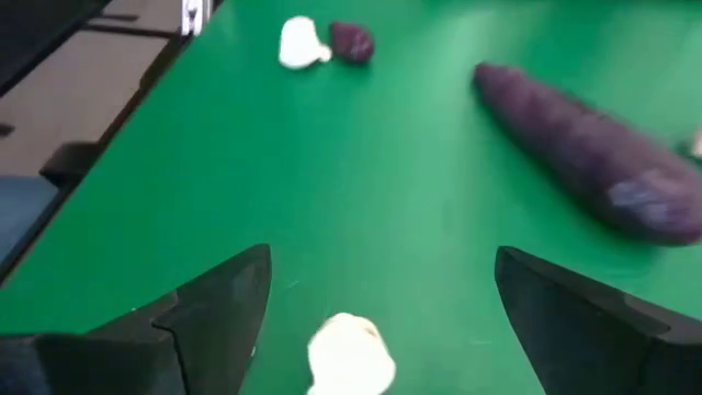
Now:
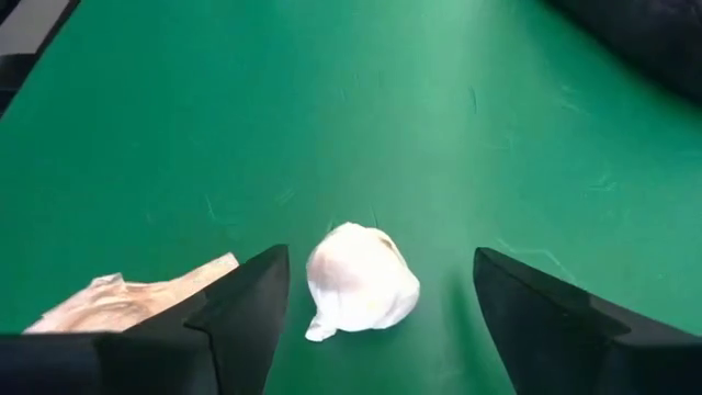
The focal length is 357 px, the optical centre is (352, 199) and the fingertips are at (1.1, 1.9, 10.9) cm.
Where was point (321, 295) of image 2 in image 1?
[317, 369]
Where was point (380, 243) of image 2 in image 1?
[367, 333]
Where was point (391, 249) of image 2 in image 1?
[375, 338]
